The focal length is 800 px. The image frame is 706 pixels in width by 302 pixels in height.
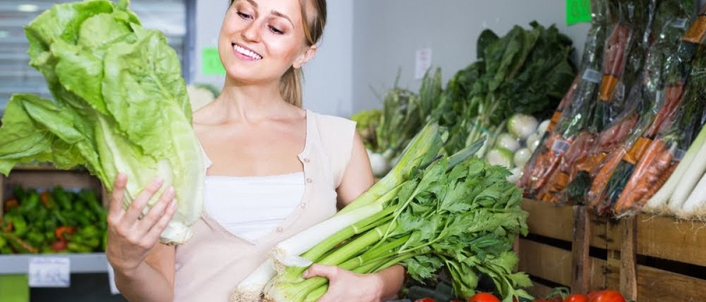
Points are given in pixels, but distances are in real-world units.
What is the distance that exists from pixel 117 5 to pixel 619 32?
1.96 meters

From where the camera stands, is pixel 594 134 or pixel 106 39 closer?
pixel 106 39

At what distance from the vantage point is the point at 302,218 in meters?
2.04

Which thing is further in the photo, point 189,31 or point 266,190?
point 189,31

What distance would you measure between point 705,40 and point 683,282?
0.76 m

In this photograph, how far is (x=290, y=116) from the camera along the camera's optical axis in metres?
2.22

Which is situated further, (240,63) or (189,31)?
(189,31)

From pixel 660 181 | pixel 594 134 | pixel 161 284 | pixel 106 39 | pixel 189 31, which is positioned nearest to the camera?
pixel 106 39

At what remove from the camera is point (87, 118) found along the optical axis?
1.48 meters

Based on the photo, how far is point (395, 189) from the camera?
2.17m

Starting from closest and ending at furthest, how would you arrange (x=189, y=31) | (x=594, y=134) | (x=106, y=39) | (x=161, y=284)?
(x=106, y=39) < (x=161, y=284) < (x=594, y=134) < (x=189, y=31)

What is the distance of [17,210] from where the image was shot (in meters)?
4.61

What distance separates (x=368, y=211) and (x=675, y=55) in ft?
3.71

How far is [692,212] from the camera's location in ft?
6.74

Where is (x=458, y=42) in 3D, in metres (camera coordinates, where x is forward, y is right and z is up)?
(4.43, 0.58, 0.60)

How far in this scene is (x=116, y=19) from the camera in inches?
55.9

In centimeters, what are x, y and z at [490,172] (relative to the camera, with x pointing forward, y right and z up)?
(224, 39, -6)

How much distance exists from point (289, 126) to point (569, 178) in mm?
1098

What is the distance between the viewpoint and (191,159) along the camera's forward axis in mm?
1518

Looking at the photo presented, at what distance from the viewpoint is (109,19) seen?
1.41 m

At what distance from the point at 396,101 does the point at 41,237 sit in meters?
2.14

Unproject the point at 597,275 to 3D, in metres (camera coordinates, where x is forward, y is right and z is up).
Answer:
(2.43, 0.74, -0.38)

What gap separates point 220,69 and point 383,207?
3.77 metres
